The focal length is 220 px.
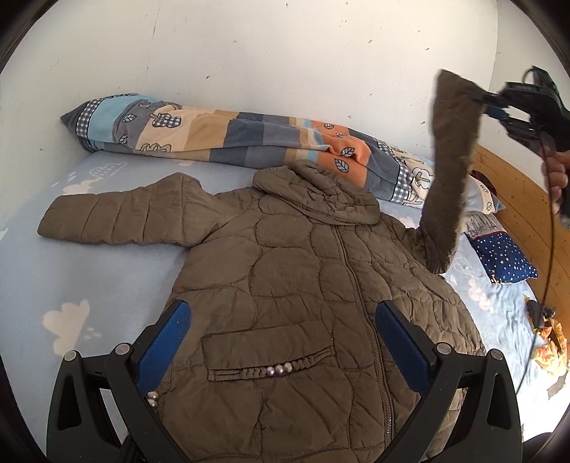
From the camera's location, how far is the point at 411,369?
65mm

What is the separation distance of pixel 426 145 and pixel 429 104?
25.8 centimetres

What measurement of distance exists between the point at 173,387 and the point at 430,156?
58.17 inches

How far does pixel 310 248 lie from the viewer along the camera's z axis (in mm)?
363

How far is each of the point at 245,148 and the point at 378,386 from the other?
0.625 m

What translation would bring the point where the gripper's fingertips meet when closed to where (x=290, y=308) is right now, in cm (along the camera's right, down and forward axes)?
(0.9, 5.1, 12.5)

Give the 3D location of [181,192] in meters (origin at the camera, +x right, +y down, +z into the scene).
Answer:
(-0.181, -0.080, 0.355)

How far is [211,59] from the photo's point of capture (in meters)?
0.741

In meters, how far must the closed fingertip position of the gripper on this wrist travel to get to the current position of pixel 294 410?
0.128

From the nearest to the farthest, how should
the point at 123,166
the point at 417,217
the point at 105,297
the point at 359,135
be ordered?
1. the point at 105,297
2. the point at 123,166
3. the point at 417,217
4. the point at 359,135

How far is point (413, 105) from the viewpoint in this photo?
0.861 m

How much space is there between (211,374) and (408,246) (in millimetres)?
459

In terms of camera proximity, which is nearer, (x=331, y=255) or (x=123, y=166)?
(x=331, y=255)

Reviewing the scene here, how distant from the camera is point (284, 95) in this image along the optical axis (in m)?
0.884

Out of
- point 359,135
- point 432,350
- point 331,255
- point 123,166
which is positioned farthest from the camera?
point 359,135

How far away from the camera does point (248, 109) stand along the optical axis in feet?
3.028

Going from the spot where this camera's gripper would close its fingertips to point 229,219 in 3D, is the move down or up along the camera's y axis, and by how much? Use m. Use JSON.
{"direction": "up", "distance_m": 0.065}

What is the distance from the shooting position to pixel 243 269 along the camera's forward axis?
0.287m

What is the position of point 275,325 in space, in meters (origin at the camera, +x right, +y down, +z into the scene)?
(-0.009, 0.099, 0.233)

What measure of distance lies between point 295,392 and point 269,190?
1.261ft

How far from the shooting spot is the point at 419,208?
0.714m

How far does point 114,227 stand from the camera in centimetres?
29.8

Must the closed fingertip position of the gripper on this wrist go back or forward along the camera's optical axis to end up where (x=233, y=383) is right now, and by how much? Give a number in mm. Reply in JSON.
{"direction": "forward", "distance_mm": 43}

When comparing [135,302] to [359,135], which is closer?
[135,302]

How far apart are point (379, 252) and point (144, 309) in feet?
1.353

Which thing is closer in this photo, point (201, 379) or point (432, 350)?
point (432, 350)

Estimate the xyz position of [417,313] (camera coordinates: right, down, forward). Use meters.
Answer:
(0.208, 0.118, 0.280)
